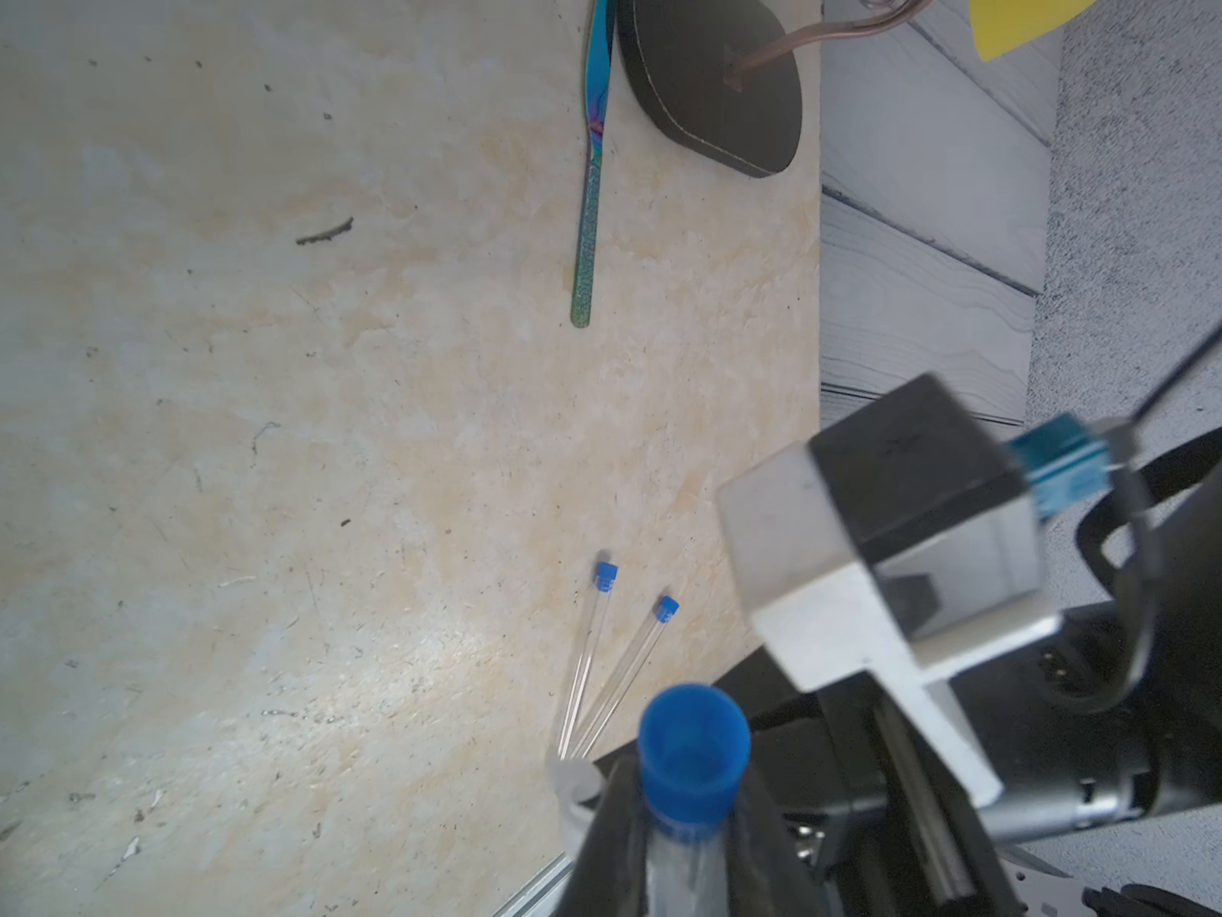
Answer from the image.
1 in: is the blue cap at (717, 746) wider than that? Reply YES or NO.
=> NO
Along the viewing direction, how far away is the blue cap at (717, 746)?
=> Around 7.3 cm
